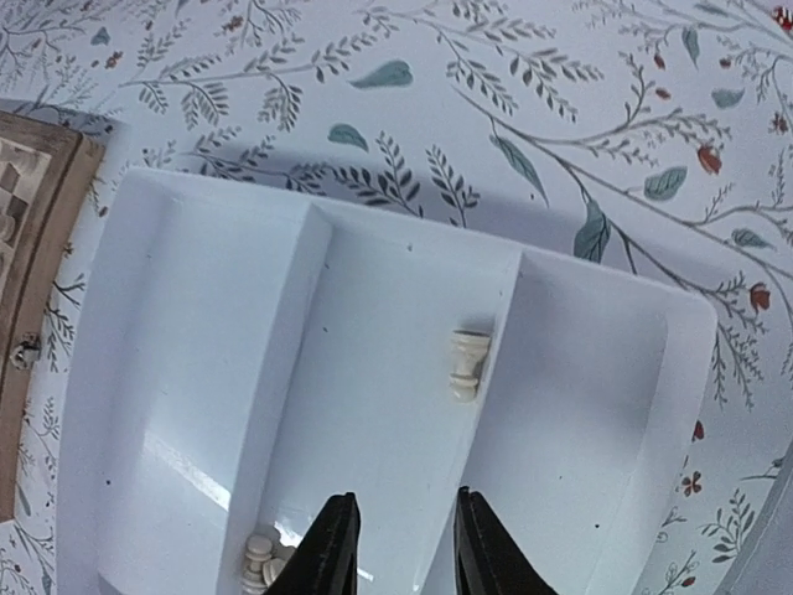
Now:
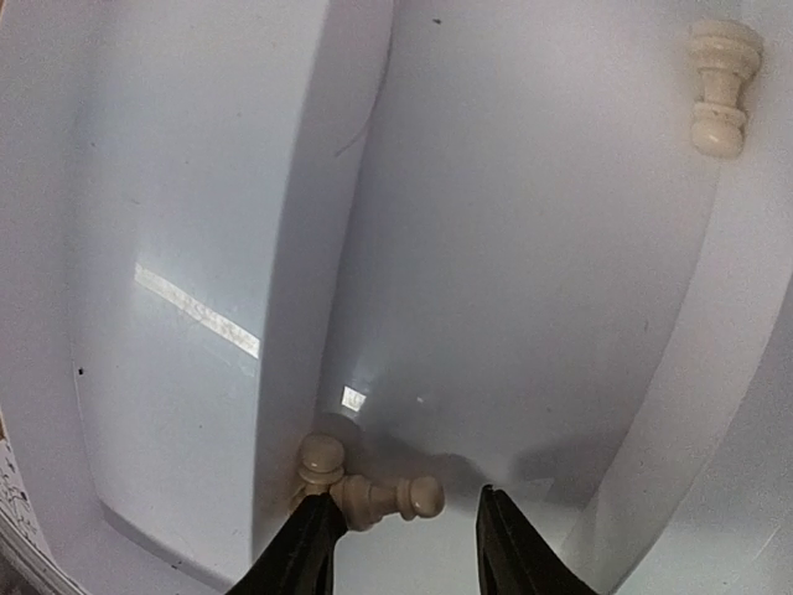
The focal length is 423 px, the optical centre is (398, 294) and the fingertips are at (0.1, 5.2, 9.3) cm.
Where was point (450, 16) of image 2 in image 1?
[332, 327]
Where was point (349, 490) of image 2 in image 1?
[271, 566]
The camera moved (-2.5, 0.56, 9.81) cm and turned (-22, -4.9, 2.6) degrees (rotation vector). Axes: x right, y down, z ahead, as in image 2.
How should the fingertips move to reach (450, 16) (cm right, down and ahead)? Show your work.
Same point in image 1: (332, 327)
Lens distortion: too large to triangulate
Depth by eye ≈ 7.5 cm
Right of the camera ≈ 1.1 cm
Down from the camera ≈ -5.8 cm
From the fingertips = (right, down, depth) − fingertips = (1.1, -5.8, 7.5) − (0.1, 5.2, 9.3) = (1.0, -11.0, -1.8) cm
Would the fingertips close on that exact spot? no
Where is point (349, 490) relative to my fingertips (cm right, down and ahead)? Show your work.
Same point in image 1: (271, 566)
Lens distortion: too large to triangulate
Depth by eye ≈ 10.0 cm
Right of the camera ≈ -1.2 cm
Down from the camera ≈ 5.0 cm
From the fingertips = (right, down, depth) − fingertips = (-1.2, 5.0, 10.0) − (0.1, 5.2, 9.3) = (-1.3, -0.2, 0.7) cm
Would the fingertips close on that exact spot? maybe
